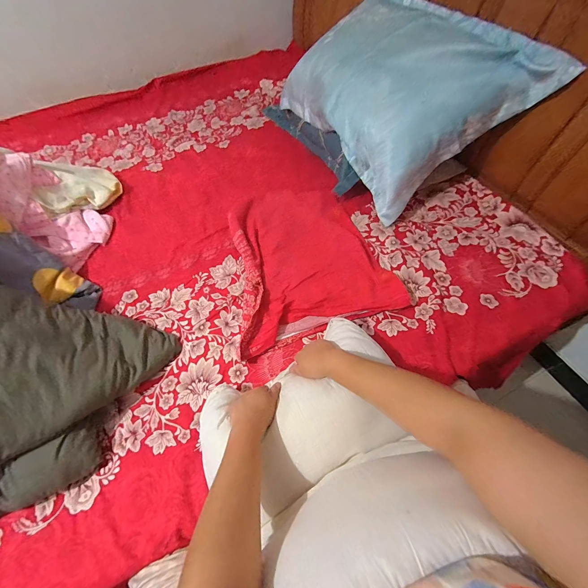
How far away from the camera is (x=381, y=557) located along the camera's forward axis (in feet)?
0.926

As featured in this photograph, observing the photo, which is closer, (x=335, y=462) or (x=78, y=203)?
(x=335, y=462)

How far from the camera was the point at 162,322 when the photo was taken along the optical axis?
29.66 inches

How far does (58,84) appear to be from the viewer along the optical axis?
1259mm

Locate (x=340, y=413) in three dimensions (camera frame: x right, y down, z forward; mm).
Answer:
(81, 207, 486)

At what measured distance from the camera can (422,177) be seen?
0.784 meters

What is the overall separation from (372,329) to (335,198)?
44.8cm

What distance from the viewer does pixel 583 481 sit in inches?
9.17

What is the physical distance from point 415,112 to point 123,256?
92.0 centimetres

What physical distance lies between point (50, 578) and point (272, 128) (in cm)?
141.4

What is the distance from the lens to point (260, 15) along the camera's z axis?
4.469 feet

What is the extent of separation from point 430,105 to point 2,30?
1.636 metres

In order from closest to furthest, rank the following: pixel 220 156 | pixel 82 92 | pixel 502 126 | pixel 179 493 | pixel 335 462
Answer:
pixel 335 462 → pixel 179 493 → pixel 502 126 → pixel 220 156 → pixel 82 92

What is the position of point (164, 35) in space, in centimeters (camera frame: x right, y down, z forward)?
(-60.8, -121.2, 131.5)

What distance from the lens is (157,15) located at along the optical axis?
1266mm

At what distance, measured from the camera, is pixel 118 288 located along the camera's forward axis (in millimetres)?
807

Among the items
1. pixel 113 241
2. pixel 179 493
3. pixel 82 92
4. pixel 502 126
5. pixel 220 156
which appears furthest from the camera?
pixel 82 92

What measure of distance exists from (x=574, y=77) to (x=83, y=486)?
1.345 metres

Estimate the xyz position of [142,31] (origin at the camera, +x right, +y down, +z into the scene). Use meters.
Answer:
(-0.683, -1.184, 1.265)

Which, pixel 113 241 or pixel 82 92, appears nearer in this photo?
pixel 113 241

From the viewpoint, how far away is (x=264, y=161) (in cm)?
107.6

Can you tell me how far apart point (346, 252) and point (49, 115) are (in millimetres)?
1524
